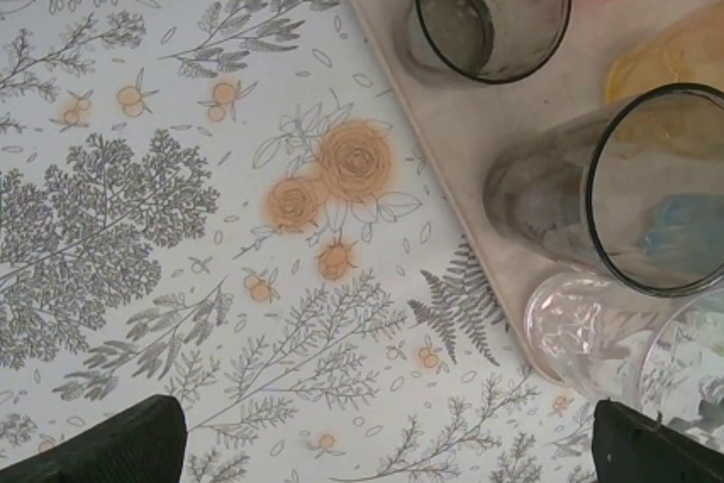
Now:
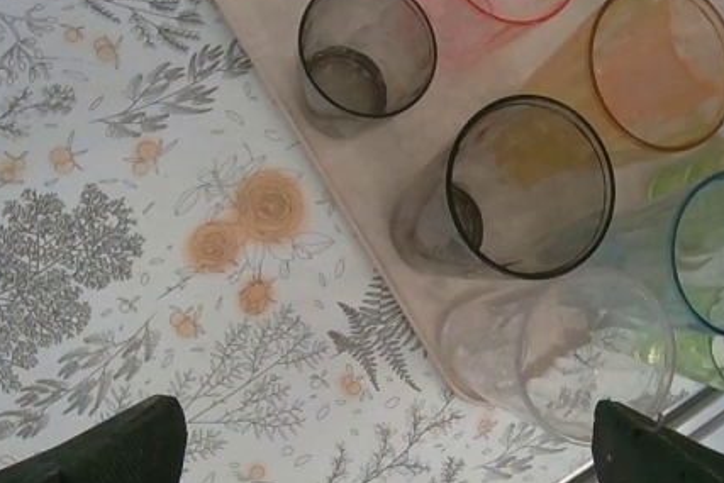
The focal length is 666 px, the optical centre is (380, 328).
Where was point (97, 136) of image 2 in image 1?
[169, 75]
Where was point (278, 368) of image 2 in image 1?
[354, 337]
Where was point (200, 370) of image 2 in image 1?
[274, 336]
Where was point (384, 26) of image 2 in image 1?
out of view
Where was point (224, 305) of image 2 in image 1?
[301, 269]
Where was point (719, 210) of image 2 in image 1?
out of view
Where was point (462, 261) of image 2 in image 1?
[583, 263]
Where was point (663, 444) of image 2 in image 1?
on the gripper
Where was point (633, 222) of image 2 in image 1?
out of view
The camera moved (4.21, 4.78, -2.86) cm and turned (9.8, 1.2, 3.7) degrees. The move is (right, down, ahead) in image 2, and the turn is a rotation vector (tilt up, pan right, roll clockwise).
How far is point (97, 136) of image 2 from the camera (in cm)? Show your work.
Match in image 1: (169, 75)
Lens distortion: small
Without the rotation = (169, 75) rotated by (-9.8, -1.2, -3.7) degrees = (152, 211)
Shift in y = 211 − 136 = 75 px
Pixels from centre = 211 − 328 = -117 px
Depth = (focal length × move down − pixels from centre × move ahead) / shift = (666 × 4.78 − (-117) × (-2.86)) / 75 = (3183.48 − 334.62) / 75 = 2848.86 / 75 = 38.0 cm
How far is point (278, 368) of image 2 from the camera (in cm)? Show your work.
Match in image 1: (354, 337)
Lens distortion: small
Without the rotation = (354, 337) rotated by (-9.8, -1.2, -3.7) degrees = (344, 454)
Shift in y = 454 − 368 = 86 px
Pixels from centre = 454 − 328 = 126 px
Depth = (focal length × move down − pixels from centre × move ahead) / shift = (666 × 4.78 − 126 × (-2.86)) / 86 = (3183.48 − (-360.36)) / 86 = 3543.84 / 86 = 41.2 cm
